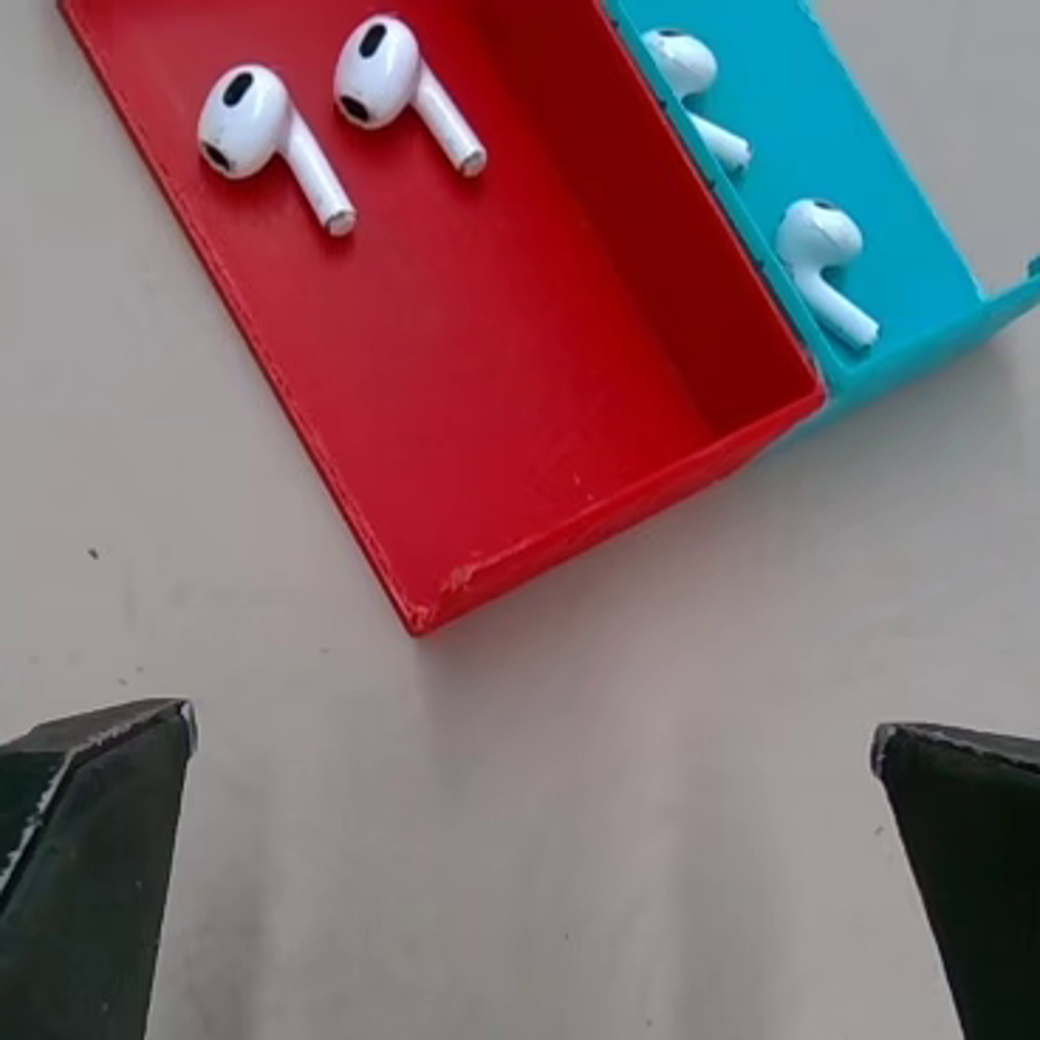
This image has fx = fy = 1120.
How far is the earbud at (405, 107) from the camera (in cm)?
20.5
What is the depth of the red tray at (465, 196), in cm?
18.7
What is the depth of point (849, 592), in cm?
21.0
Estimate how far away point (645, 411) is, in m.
0.205
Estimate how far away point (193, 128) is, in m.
0.195
